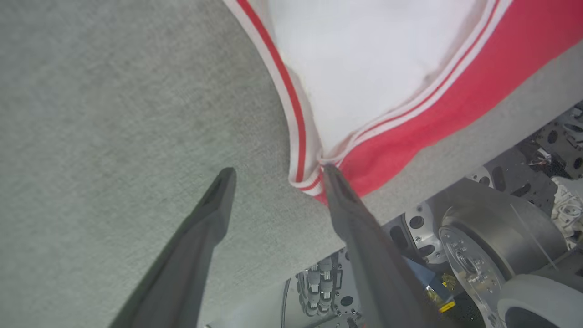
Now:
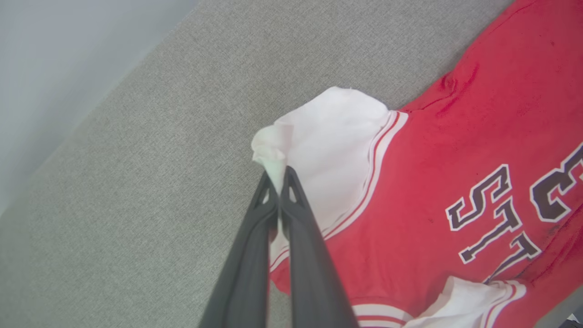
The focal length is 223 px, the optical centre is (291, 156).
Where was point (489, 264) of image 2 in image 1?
out of view
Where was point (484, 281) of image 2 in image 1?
out of view
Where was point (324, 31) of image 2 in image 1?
out of view
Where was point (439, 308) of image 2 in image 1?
out of view
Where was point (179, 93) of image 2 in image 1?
out of view
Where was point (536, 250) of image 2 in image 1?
out of view
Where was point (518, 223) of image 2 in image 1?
out of view
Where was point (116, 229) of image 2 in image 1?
out of view
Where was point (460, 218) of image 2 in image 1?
out of view
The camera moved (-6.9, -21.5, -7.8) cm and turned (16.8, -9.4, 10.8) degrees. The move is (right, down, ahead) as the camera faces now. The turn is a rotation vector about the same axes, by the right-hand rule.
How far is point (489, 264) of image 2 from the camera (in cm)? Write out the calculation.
Match in image 1: out of view, so can't triangulate
Estimated depth ≈ 19.0 cm
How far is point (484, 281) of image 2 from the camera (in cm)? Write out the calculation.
Match in image 1: out of view, so can't triangulate
Estimated depth ≈ 19.0 cm
